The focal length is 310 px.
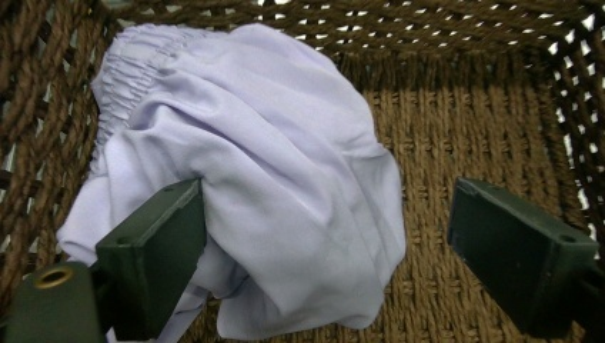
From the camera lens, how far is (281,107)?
103 mm

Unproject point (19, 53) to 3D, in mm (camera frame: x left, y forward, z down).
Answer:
(96, 105, -40)

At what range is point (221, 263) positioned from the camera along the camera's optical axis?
0.093 metres

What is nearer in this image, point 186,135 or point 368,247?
point 186,135

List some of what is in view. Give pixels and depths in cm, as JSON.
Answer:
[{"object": "crumpled lavender cloth", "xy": [273, 177], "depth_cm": 9.5}]

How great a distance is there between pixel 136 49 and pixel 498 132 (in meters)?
0.196

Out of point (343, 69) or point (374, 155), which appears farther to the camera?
point (343, 69)

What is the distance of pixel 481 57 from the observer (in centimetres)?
19.7

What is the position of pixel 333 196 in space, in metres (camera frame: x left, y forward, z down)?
(-0.010, 0.099, 0.008)

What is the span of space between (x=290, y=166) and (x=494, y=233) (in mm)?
56

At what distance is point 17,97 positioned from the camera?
0.337ft

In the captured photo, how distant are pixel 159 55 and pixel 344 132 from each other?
7.4 cm

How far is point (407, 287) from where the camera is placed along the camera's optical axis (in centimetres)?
16.2

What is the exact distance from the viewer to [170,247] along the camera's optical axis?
7.2cm

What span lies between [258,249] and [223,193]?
0.021 metres

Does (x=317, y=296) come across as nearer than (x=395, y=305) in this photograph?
Yes

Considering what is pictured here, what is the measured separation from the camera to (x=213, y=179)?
0.280ft

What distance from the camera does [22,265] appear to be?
0.104 m
